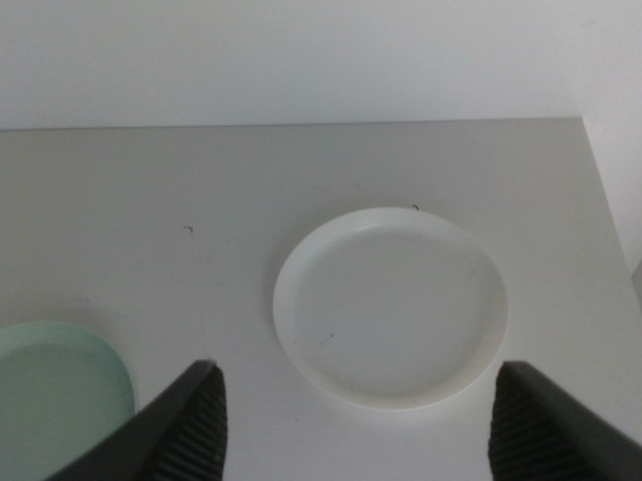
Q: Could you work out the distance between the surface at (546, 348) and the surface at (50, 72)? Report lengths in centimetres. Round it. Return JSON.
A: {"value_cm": 53}
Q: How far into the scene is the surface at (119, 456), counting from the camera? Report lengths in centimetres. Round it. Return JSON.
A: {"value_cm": 8}
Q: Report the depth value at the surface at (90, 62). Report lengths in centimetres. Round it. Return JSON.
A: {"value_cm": 59}
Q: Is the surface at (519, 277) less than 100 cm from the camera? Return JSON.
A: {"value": true}
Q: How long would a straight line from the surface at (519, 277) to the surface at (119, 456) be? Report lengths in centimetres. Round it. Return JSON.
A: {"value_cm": 47}
